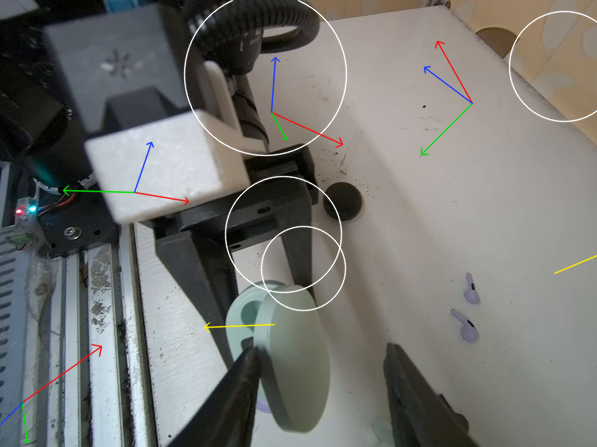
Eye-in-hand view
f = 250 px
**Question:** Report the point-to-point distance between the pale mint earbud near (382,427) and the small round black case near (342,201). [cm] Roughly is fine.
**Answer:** 21 cm

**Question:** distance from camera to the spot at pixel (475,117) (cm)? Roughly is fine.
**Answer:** 40 cm

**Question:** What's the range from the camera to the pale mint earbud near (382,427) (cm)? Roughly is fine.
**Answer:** 23 cm

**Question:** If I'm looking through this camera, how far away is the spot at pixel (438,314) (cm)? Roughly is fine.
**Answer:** 26 cm

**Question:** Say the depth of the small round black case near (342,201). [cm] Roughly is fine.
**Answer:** 30 cm

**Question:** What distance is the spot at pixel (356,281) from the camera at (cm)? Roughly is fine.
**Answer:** 28 cm

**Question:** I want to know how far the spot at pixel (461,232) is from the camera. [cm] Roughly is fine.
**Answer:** 31 cm

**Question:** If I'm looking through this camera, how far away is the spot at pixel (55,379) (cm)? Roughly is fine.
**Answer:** 24 cm

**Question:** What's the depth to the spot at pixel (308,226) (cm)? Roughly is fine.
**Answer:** 14 cm

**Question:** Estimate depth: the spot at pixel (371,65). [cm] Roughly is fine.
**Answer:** 45 cm

